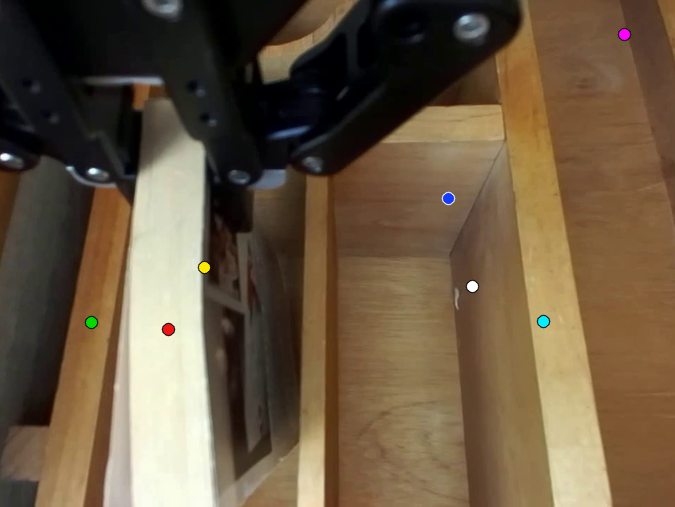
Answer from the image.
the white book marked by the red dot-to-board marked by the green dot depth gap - 8.0cm
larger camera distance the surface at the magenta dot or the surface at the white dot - The surface at the magenta dot
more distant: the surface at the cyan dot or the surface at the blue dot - The surface at the blue dot
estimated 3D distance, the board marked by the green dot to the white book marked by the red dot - 9.9cm
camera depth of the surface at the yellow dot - 12.5cm
